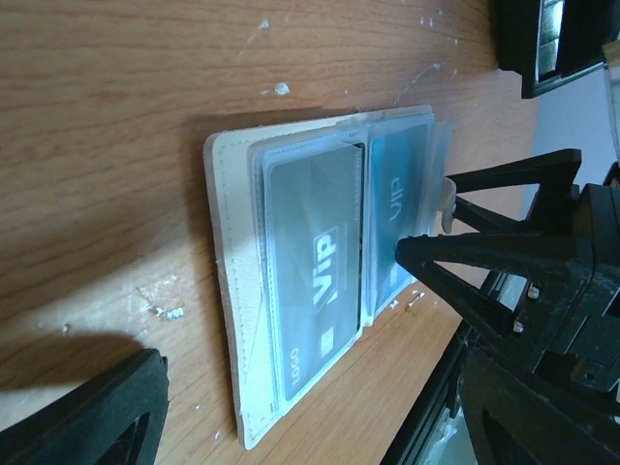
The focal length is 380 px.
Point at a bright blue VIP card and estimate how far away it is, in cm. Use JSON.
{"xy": [397, 152], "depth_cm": 17.1}
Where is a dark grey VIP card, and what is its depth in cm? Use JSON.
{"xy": [313, 193], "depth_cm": 12.4}
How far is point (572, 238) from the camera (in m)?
0.143
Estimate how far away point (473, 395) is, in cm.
8.9
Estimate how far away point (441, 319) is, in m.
0.331
